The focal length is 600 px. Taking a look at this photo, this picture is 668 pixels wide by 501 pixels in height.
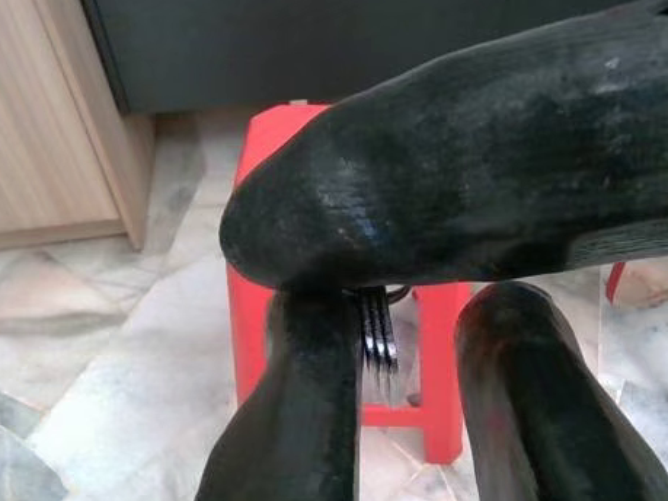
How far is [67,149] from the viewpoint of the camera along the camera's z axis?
108.5 centimetres

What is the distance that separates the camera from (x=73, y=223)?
3.955 feet

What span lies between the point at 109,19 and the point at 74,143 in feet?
0.766

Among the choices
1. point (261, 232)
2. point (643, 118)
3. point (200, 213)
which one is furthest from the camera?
point (200, 213)

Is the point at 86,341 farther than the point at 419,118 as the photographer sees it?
Yes

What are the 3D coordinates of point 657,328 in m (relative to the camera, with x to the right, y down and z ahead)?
(0.612, 0.147, 1.070)

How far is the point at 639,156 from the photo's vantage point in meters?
0.061

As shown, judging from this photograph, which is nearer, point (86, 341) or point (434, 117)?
point (434, 117)

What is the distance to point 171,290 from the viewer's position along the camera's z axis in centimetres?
118.1

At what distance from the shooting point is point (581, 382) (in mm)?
69

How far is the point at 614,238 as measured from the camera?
0.066 meters

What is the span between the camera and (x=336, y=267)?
0.079 metres

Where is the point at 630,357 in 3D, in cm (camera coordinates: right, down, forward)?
(53.9, 19.4, 102.6)

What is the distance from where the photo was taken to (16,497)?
889 millimetres

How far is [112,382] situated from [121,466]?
16.4cm

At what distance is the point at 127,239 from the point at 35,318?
25.0 centimetres

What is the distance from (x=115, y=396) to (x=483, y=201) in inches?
41.34

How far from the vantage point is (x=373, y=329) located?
92 mm

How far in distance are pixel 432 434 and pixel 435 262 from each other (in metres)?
0.832

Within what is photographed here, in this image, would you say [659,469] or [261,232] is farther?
[261,232]

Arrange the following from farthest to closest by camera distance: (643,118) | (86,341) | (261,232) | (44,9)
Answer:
(86,341), (44,9), (261,232), (643,118)

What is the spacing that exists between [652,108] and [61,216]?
1.257 meters

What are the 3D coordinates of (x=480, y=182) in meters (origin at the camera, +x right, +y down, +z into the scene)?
(0.016, -0.007, 0.065)
